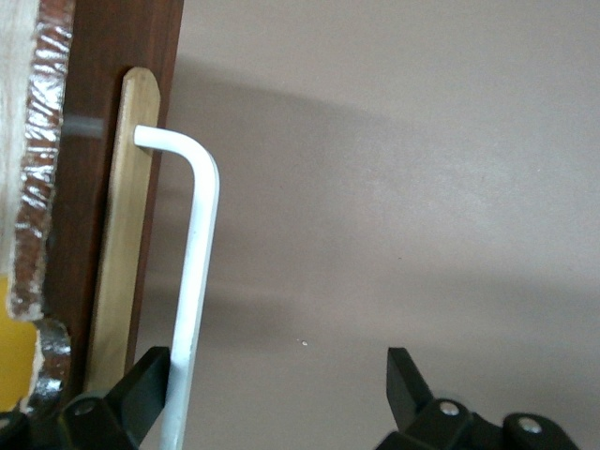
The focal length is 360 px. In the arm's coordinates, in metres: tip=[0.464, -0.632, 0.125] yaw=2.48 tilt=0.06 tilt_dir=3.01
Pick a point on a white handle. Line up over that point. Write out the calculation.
White handle: at (146, 136)
Where the gripper would land: (281, 295)
Offset right in the image: about -0.047 m
Offset up in the image: about 0.099 m
Image right, in the arm's axes = (cos(yaw), sin(yaw)) = (cos(2.48), sin(2.48)) = (-0.789, 0.614)
Image up, in the arm's axes = (-sin(yaw), cos(yaw)) = (-0.614, -0.789)
Move = offset right * image right + offset up * image up = -0.047 * (-0.789, 0.614) + 0.099 * (-0.614, -0.789) = (-0.024, -0.107) m
New position = tip + move = (0.464, -0.632) + (-0.024, -0.107) = (0.440, -0.739) m
Length of the move = sqrt((-0.024)^2 + (-0.107)^2) = 0.110 m
Lined up already (within 0.02 m)? 0.110 >= 0.02, so no
